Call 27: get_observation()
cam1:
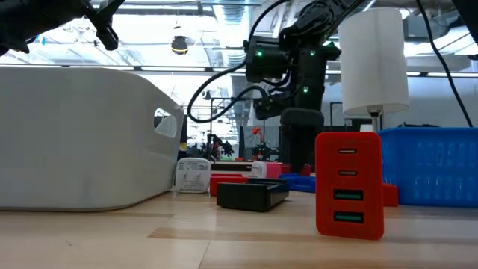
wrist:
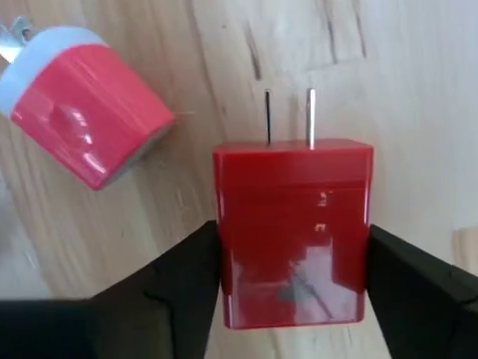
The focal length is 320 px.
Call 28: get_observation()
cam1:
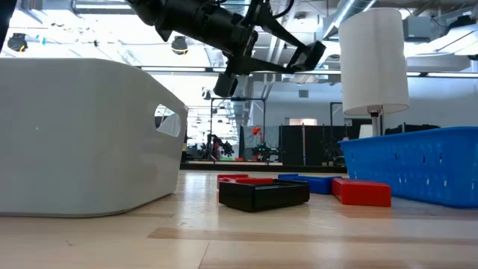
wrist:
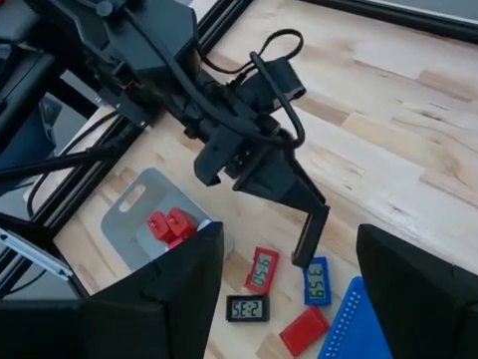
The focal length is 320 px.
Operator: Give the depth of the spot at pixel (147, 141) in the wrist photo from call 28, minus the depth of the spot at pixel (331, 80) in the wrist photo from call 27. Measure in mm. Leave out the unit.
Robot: 603
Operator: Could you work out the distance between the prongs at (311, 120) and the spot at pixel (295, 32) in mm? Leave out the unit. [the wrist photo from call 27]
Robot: 30
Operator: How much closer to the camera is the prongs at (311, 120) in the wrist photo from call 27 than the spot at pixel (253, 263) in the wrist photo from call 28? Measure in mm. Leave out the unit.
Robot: 384
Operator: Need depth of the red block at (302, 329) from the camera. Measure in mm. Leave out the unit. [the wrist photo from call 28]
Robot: 419
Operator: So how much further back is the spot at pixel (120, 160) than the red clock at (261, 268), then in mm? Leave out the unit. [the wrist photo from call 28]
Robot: 245
